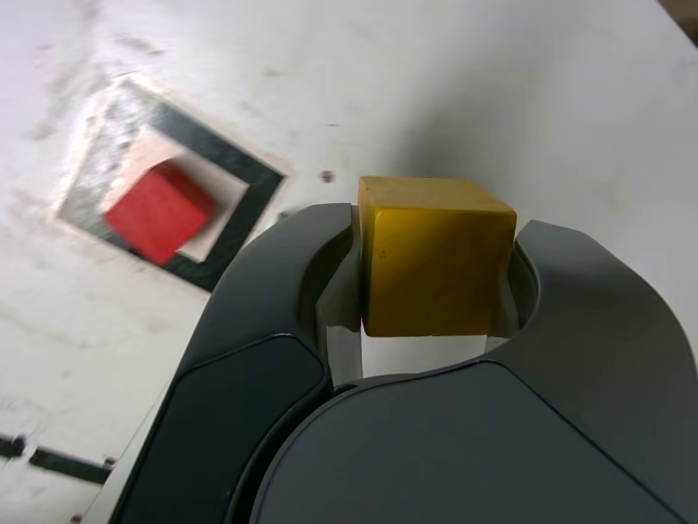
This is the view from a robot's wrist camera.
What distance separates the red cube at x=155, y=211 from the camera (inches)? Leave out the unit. 9.3
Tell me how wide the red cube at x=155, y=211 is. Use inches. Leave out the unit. 1.6
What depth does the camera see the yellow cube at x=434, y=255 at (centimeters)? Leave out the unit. 10.3
